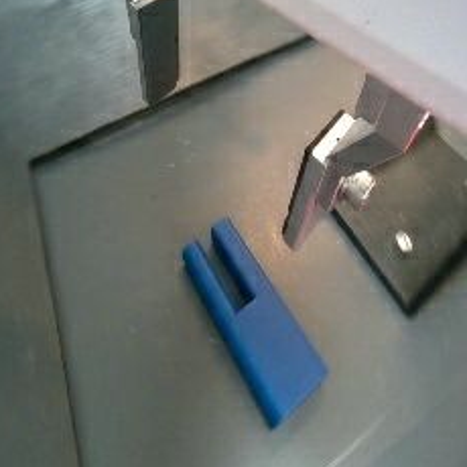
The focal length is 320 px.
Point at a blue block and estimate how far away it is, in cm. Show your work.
Pixel: (269, 348)
Edge pixels: (224, 336), (283, 304)
Span in the image = sqrt((283 - 224)^2 + (336 - 304)^2) = 67 px
Physical span ≈ 3.9 cm
Depth = focal length * physical span / span in the image = 320 * 3.9 / 67 = 18.6 cm
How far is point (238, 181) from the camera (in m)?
0.263
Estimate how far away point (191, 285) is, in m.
0.221
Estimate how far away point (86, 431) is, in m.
0.181
